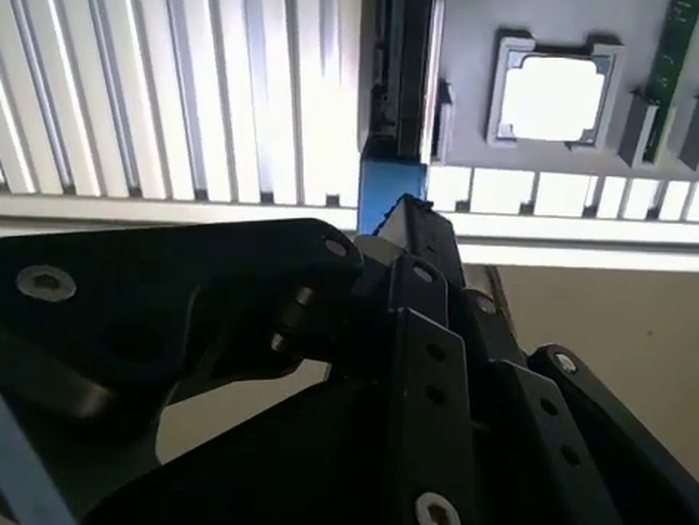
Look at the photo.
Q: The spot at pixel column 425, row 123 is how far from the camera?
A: 17.4 centimeters.
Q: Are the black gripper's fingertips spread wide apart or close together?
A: Close together
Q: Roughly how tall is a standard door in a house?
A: A standard house door is about two metres tall.
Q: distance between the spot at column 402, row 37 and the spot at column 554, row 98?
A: 16.8 centimeters.
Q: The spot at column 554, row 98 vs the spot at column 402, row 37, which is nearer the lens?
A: The spot at column 402, row 37.
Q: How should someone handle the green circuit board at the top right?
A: Gently, holding it by its edges
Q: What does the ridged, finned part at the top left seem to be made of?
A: It looks like it's made of shiny, silvery metal.
